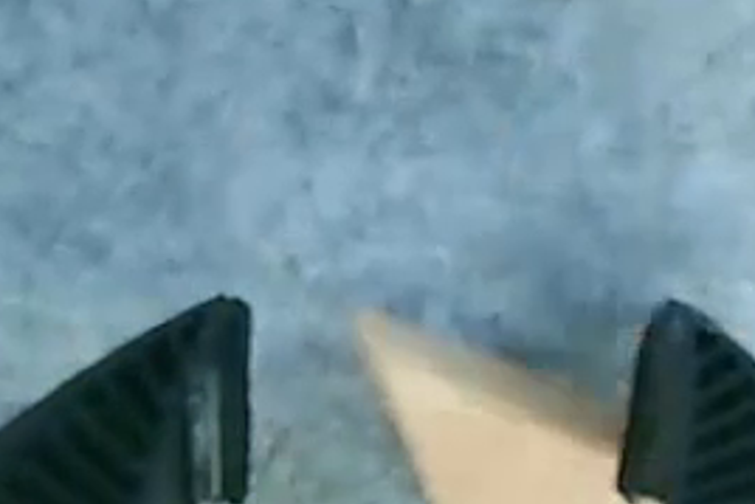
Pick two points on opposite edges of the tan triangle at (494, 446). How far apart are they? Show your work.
Real size ≈ 2.0 cm
Edges: (419, 480), (599, 400)
Size in pixels = √((599 - 419)² + (480 - 400)²) = 197 px
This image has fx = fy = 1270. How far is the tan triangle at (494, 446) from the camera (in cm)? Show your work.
Depth = focal length × real size / size in pixels = 1270 × 2.0 / 197 = 12.9 cm
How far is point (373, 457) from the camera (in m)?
0.132
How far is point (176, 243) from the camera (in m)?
0.124
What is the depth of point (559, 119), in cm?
11.8
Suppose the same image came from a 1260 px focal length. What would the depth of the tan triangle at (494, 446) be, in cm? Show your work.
Depth = focal length × real size / size in pixels = 1260 × 2.0 / 197 = 12.8 cm
